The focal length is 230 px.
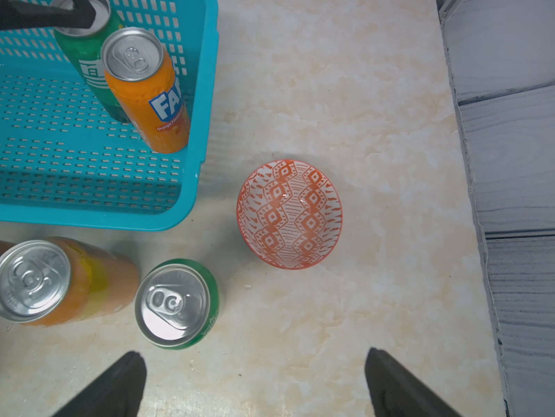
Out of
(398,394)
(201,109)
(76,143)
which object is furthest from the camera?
(76,143)

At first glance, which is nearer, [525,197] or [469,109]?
[525,197]

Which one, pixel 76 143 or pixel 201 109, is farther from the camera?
pixel 76 143

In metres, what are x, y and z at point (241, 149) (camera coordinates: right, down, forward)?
(-0.051, -0.075, 0.325)

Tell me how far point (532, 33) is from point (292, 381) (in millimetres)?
539

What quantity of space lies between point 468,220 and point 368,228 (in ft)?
0.488

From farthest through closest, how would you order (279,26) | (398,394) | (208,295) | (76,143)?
(279,26) > (76,143) > (208,295) > (398,394)

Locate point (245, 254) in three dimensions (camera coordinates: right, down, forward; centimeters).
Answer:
(-4.1, 5.5, 28.7)

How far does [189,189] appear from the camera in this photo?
7.54 inches

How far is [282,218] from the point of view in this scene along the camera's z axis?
29.6cm

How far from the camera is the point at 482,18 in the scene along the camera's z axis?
1.363 ft

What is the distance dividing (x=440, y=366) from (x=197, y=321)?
30.2 cm

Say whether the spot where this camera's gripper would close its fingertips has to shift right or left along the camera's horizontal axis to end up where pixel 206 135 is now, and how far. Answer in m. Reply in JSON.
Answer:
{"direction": "left", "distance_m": 0.056}

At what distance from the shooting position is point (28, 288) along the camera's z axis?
14.6 centimetres

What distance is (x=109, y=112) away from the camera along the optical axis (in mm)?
284

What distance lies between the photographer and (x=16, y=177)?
0.863 feet

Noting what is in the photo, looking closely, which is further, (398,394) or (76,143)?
(76,143)

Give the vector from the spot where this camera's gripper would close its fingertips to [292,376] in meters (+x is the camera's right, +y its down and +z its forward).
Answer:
(0.025, 0.123, 0.167)

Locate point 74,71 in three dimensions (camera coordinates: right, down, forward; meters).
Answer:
(-0.287, -0.180, 0.313)

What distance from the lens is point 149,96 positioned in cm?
20.9

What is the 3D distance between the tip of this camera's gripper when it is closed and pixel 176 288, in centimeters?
9.9

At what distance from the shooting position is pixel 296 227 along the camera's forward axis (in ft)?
0.968

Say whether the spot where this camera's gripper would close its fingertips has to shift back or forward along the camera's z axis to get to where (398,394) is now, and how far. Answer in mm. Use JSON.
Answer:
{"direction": "back", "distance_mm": 18}

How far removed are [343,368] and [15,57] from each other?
22.25 inches

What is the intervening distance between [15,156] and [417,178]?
0.541 meters

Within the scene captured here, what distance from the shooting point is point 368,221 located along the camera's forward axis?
32.5 centimetres

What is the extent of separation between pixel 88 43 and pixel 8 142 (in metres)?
0.195
